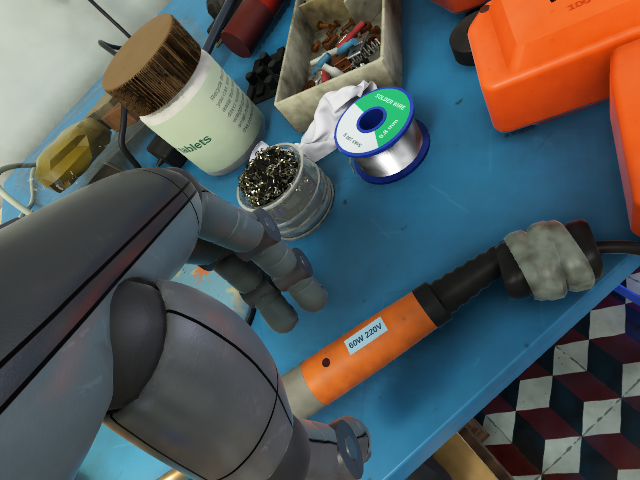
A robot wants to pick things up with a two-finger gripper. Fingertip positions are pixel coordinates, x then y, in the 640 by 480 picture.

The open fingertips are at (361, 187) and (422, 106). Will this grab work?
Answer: Yes

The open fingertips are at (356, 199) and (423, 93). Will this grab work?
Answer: Yes

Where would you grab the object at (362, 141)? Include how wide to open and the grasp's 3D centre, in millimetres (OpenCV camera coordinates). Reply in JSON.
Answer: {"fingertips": [[339, 176], [437, 110]], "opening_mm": 78, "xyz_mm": [45, -65, 279]}

